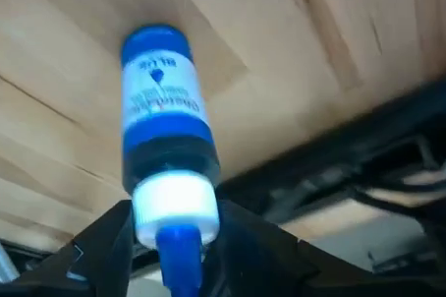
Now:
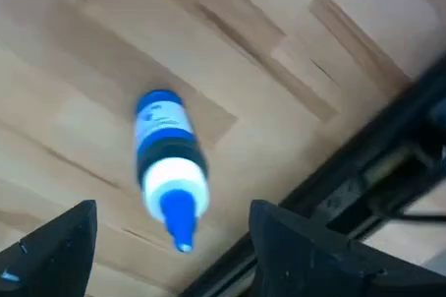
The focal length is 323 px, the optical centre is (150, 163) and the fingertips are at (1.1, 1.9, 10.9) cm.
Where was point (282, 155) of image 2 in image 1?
[282, 119]
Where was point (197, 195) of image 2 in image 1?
[205, 232]
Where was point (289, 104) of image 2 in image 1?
[315, 64]
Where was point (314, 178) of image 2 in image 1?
[303, 151]
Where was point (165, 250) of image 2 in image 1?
[114, 186]
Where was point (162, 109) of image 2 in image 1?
[177, 70]
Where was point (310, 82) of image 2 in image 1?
[352, 41]
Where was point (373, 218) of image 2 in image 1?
[343, 197]
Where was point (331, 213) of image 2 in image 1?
[310, 189]
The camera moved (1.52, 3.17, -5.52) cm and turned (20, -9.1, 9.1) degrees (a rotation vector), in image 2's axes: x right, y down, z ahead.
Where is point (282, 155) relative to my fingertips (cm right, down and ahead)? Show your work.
In image 1: (282, 119)
Lens distortion: small
With the camera's turn undone = (282, 119) rotated by (-20, 9.1, -9.1) degrees = (347, 207)
Parallax in x = 347 - 282 = 65 px
Pixels from centre = 347 - 150 = 197 px
Depth = (focal length · move right - pixels from centre · move ahead) / parallax = (323 · 1.52 - 197 · (-5.52)) / 65 = (490.96 - (-1087.44)) / 65 = 1578.4 / 65 = 24.3 cm
Right of the camera = (x - centre x) · depth / focal length = (282 - 150) · 24.3 / 323 = 9.9 cm
Down from the camera = (y - centre y) · depth / focal length = (155 - 163) · 24.3 / 323 = -0.6 cm
Offset = (right, down, depth) - fingertips = (9.9, -0.6, 24.3) - (1.1, 1.9, 10.9) = (8.8, -2.5, 13.4) cm
Between the fingers? no
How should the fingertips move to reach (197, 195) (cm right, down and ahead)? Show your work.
In image 1: (205, 232)
Lens distortion: small
With the camera's turn undone = (205, 232) rotated by (-20, 9.1, -9.1) degrees = (296, 355)
Parallax in y = 355 - 195 = 160 px
Pixels from centre = 355 - 163 = 192 px
Depth = (focal length · move down - pixels from centre · move ahead) / parallax = (323 · 3.17 - 192 · (-5.52)) / 160 = (1023.91 - (-1059.84)) / 160 = 2083.75 / 160 = 13.0 cm
Right of the camera = (x - centre x) · depth / focal length = (197 - 150) · 13.0 / 323 = 1.9 cm
Down from the camera = (y - centre y) · depth / focal length = (195 - 163) · 13.0 / 323 = 1.3 cm
Offset = (right, down, depth) - fingertips = (1.9, 1.3, 13.0) - (1.1, 1.9, 10.9) = (0.8, -0.6, 2.1) cm
Between the fingers? no
